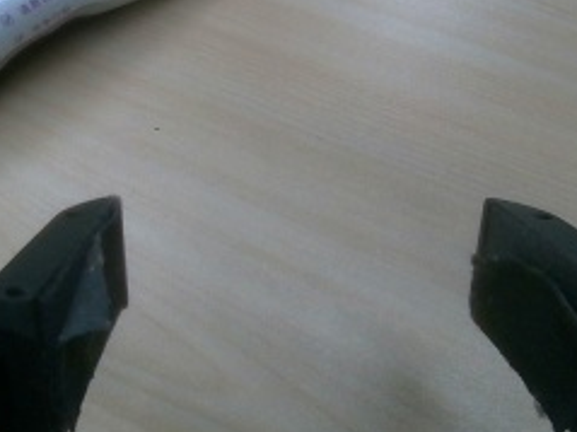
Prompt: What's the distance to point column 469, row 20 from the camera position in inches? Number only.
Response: 7.4

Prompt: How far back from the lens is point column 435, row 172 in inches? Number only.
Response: 6.2

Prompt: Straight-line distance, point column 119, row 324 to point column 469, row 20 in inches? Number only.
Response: 6.1

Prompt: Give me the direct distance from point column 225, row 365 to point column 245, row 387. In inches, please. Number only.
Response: 0.3

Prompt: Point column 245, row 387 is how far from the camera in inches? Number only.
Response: 5.1

